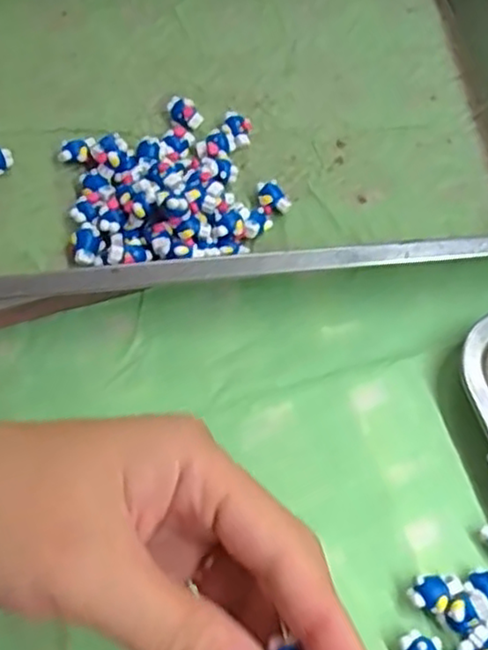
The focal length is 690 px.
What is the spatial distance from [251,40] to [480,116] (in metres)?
0.152

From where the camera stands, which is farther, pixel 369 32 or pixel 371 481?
pixel 369 32

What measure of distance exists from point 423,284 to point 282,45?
184 millimetres

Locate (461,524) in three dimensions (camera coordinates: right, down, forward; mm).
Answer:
(98, 90, 316)

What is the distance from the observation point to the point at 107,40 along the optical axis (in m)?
0.426

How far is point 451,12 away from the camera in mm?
442

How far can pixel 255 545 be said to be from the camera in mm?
187

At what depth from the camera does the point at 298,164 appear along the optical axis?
1.317ft

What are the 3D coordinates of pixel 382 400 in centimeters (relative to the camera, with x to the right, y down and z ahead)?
(6.8, 3.7, 34.1)

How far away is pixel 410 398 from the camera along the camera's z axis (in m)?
0.342

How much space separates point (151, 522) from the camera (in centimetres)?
19.3

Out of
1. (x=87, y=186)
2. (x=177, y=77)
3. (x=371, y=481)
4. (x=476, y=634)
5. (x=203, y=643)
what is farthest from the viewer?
(x=177, y=77)

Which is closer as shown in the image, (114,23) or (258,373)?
(258,373)

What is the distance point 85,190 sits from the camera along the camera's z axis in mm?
377

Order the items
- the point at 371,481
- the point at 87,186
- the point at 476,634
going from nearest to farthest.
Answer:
the point at 476,634 < the point at 371,481 < the point at 87,186

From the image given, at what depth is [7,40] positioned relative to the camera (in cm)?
43.7

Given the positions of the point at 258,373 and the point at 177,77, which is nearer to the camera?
the point at 258,373

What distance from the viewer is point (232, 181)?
39.0 cm

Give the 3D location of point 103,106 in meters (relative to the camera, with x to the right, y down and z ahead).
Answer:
(-0.084, -0.131, 0.408)

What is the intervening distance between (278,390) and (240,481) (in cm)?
14.8

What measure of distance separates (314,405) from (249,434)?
3.6 cm

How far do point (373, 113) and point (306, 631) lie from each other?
12.82 inches

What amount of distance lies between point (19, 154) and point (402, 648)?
319 mm
